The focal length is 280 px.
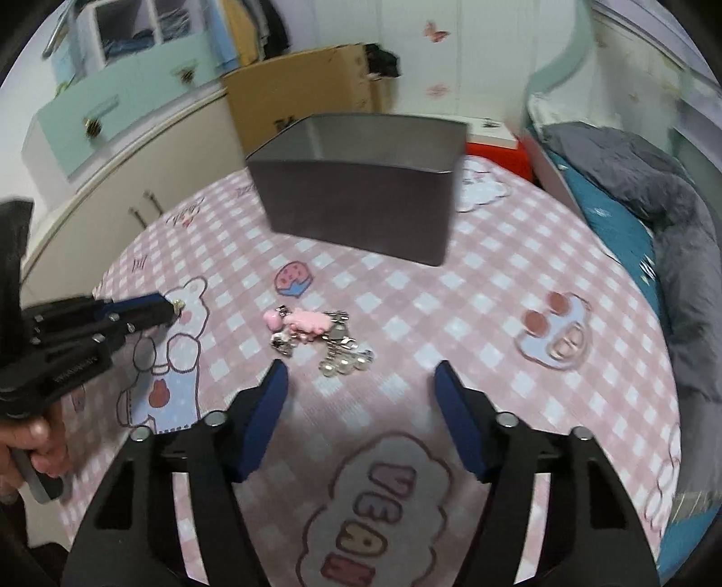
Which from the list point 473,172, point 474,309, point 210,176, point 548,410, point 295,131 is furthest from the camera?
point 210,176

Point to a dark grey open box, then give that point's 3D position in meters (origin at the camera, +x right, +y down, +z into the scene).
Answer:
(366,199), at (0.004, -0.055, 0.155)

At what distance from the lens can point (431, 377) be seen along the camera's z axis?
13.3 centimetres

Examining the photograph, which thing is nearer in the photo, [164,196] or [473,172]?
[473,172]

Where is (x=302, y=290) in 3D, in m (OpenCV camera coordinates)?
(-0.037, -0.003, 0.177)

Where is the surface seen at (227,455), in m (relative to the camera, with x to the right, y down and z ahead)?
(-0.037, 0.045, 0.061)

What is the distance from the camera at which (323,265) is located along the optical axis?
188 mm

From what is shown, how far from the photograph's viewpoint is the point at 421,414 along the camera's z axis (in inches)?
4.80

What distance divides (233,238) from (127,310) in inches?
4.48

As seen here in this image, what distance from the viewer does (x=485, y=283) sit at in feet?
0.534

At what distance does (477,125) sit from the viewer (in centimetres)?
111.0

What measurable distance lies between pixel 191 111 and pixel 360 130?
2.682 ft

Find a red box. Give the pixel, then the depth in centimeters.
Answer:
[494,156], 104.6 centimeters

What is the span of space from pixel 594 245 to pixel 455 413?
0.663 feet

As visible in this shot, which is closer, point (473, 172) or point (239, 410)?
point (239, 410)

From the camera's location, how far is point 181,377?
14.6 centimetres

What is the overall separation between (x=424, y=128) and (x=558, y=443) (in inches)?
8.44

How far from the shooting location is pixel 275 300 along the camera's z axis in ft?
0.574

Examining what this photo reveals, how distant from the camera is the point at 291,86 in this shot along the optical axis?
2.236ft

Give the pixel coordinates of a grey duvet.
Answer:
(654,190)
